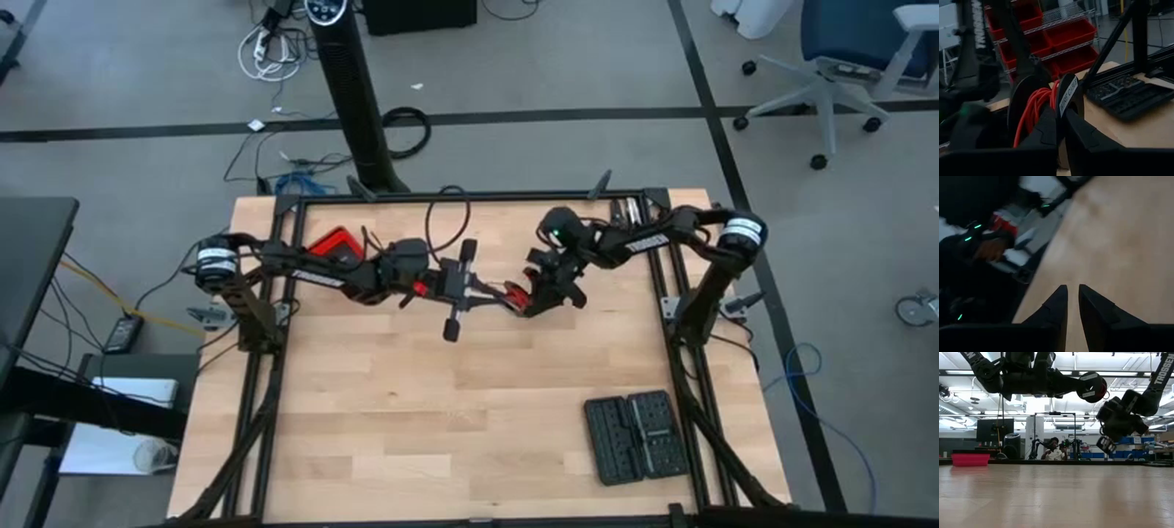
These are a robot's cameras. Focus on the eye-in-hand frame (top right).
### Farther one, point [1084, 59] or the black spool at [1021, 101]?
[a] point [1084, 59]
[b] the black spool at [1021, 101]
a

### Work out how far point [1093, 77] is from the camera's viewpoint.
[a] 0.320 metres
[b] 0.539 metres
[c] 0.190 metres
b

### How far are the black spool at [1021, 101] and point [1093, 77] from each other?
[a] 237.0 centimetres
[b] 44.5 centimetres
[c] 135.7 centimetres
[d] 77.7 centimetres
b

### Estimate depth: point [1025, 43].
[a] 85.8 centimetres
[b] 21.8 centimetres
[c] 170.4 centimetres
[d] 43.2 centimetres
d

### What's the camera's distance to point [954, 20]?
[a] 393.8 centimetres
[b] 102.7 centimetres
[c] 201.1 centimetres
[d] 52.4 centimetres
a

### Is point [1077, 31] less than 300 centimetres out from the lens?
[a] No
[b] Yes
b

